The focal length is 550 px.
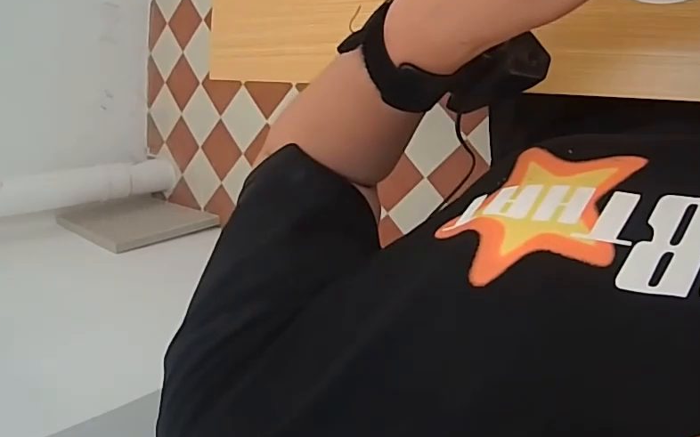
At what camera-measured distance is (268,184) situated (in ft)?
1.143

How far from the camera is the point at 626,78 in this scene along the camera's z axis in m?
0.359

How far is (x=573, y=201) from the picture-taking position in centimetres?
24.7

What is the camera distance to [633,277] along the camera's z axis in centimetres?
21.9

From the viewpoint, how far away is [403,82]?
0.867 ft

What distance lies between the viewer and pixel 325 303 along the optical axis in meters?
0.249

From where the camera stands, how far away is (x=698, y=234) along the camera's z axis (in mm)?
216

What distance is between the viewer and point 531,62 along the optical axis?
0.879 feet

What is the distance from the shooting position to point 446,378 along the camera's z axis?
0.693ft
